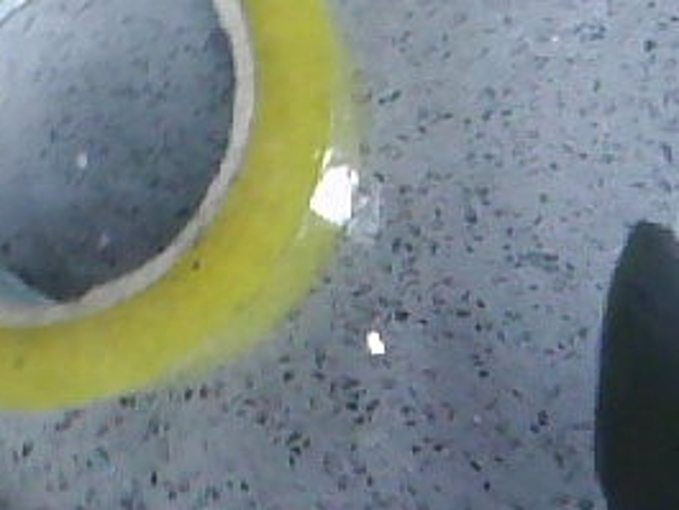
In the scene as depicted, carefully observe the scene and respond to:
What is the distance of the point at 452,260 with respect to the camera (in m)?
0.26

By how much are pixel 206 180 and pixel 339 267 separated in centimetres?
3.4

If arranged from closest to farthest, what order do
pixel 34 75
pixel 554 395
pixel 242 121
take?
pixel 242 121 < pixel 554 395 < pixel 34 75

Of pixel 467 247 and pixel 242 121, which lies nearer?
pixel 242 121

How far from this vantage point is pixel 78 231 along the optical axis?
10.76 inches

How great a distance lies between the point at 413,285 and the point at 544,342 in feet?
0.09

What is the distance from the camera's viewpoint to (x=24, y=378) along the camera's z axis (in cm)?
22.2

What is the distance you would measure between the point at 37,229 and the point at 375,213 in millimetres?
75

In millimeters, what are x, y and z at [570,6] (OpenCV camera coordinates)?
(48, -52, 261)

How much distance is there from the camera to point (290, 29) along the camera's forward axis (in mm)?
220

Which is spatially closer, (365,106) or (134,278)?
(134,278)

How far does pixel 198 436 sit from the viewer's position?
0.27 m

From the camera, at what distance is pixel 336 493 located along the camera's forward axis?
26.1 centimetres

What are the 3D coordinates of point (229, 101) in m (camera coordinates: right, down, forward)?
(-0.024, -0.033, 0.271)

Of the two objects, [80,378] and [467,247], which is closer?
[80,378]

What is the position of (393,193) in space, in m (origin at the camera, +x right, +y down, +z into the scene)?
(0.011, -0.013, 0.264)

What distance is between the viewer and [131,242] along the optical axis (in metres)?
0.27

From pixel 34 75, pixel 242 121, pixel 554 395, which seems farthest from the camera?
pixel 34 75

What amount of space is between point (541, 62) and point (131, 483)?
0.12 m

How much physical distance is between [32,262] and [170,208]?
0.109 ft

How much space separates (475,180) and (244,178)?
6.2 centimetres

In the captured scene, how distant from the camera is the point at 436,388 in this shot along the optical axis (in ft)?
0.85

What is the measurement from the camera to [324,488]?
261 mm
